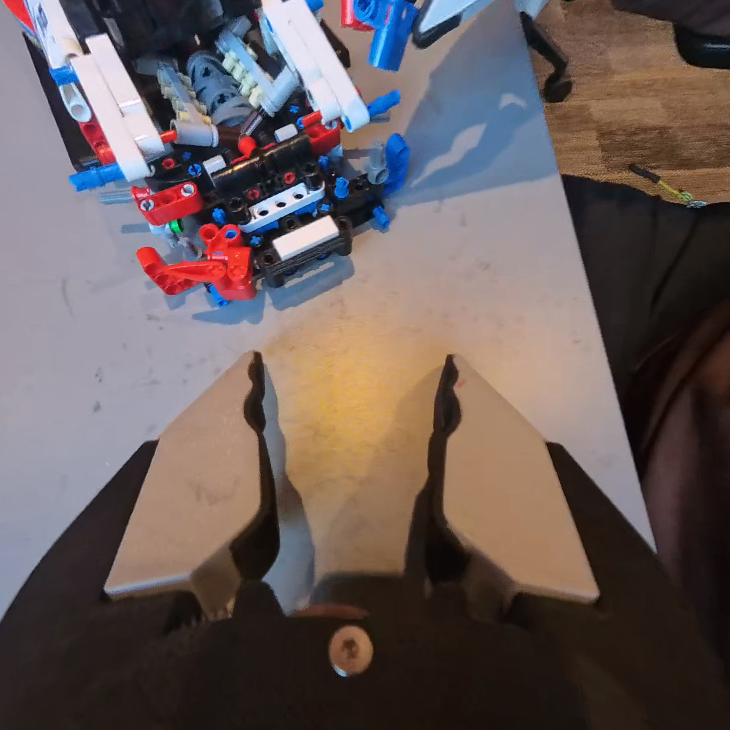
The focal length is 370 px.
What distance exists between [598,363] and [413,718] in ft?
0.51

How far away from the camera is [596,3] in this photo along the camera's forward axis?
125.1 centimetres

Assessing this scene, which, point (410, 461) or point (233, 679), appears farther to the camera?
point (410, 461)

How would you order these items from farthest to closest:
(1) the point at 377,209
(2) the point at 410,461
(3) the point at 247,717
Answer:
(1) the point at 377,209
(2) the point at 410,461
(3) the point at 247,717

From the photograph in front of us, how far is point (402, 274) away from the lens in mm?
171

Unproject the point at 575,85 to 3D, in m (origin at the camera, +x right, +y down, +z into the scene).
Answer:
(0.593, -0.787, 1.143)

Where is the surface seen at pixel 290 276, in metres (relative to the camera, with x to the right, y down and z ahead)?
(-0.034, -0.038, 0.168)

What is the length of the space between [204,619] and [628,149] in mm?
1398

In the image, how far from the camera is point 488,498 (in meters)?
0.07

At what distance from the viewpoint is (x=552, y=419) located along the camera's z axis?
15.2 centimetres

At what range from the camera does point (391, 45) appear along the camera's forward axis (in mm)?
124

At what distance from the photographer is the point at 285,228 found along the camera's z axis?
0.16m

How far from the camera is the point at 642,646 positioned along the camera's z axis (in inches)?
2.06

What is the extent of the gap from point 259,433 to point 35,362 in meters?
0.12

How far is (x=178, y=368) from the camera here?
0.15 m

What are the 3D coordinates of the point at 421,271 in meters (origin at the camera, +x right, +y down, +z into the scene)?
(0.024, -0.041, 0.172)

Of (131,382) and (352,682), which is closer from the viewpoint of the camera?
(352,682)

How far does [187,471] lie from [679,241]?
13.37 inches

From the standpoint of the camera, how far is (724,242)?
0.27 m

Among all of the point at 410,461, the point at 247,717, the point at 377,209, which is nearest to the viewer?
the point at 247,717

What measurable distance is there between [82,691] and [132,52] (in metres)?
0.19

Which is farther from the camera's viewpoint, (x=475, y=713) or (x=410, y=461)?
(x=410, y=461)
